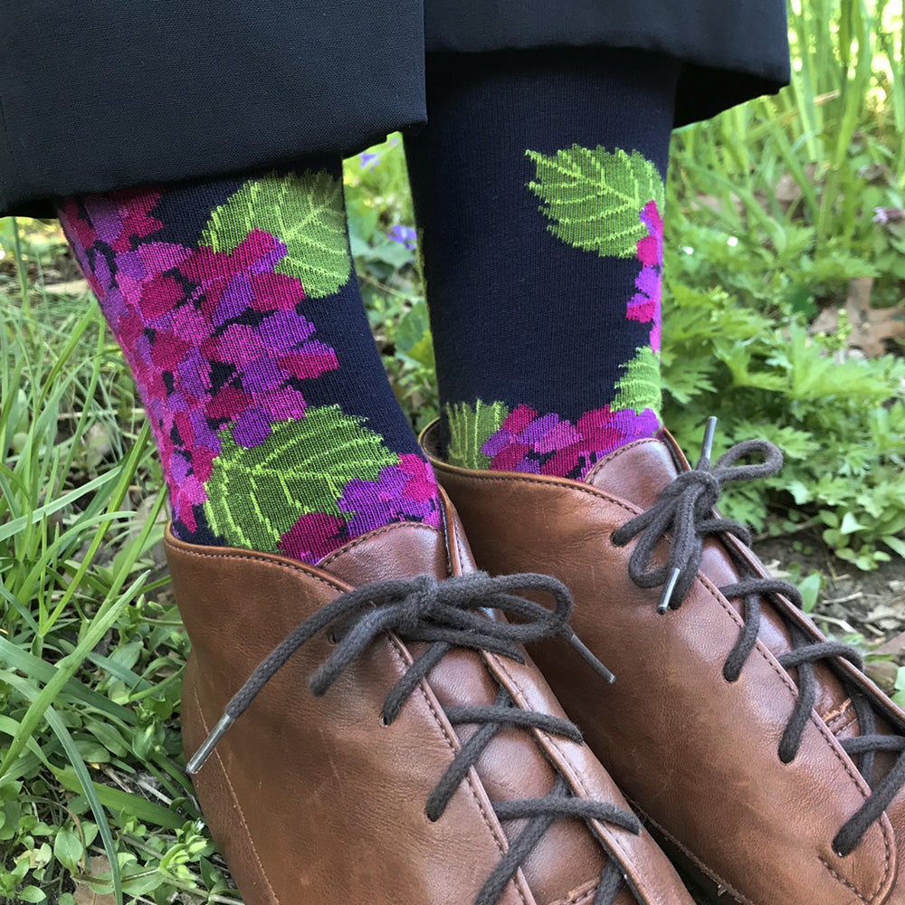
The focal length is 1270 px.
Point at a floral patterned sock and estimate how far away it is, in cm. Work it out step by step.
Location: (543, 252)
Edges: (539, 472), (547, 52)
Span in the image = sqrt((547 - 539)^2 + (472 - 52)^2) = 420 px
Physical span ≈ 15.1 cm
Distance = focal length * physical span / span in the image = 1270 * 15.1 / 420 = 45.7 cm
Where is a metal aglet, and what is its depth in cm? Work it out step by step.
Location: (209, 745)
Edges: (188, 774), (230, 716)
Span in the image = sqrt((230 - 188)^2 + (774 - 716)^2) = 72 px
Physical span ≈ 2.1 cm
Distance = focal length * physical span / span in the image = 1270 * 2.1 / 72 = 37.0 cm
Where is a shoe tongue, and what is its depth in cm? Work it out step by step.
Location: (644, 490)
Edges: (617, 452), (856, 731)
Span in the image = sqrt((856 - 617)^2 + (731 - 452)^2) = 367 px
Physical span ≈ 12.5 cm
Distance = focal length * physical span / span in the image = 1270 * 12.5 / 367 = 43.3 cm
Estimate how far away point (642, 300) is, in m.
0.465
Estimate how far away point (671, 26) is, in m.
0.434
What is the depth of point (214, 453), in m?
0.393
